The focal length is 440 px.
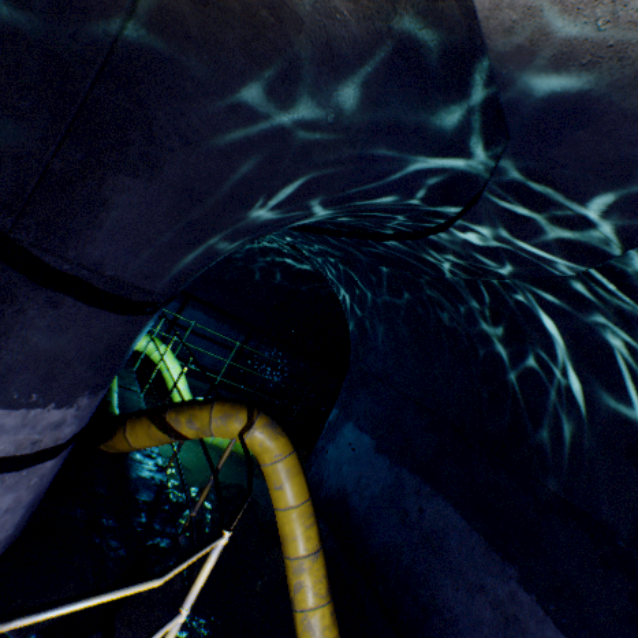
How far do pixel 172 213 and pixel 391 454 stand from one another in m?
5.75

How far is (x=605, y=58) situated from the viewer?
1.30 meters

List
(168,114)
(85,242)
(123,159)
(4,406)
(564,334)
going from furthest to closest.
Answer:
(564,334), (4,406), (85,242), (123,159), (168,114)

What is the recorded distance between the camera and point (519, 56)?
1.46 m

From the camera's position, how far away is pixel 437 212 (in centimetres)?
339

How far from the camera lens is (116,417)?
202 inches

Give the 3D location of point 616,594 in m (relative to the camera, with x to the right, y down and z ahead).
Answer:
(2.37, 2.17, 3.62)

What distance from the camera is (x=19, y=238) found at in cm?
227

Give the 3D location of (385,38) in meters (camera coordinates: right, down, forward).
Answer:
(0.27, -1.14, 1.68)

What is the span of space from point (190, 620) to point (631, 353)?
16.0 ft

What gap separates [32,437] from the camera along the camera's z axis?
291cm

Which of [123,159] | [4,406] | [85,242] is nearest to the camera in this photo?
[123,159]

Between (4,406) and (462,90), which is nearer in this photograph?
(462,90)

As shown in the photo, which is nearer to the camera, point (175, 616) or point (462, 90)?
point (462, 90)

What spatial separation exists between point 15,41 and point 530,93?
6.94 feet

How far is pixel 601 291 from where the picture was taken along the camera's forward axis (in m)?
3.13

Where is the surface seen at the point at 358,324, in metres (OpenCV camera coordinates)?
(0.77, 0.07, 8.51)

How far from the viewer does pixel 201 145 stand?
7.29 feet

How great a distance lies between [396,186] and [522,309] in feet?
7.32

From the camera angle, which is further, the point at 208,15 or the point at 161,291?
the point at 161,291

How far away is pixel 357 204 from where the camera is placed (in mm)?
3302

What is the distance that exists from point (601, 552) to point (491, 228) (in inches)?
118

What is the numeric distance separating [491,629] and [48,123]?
18.7 ft
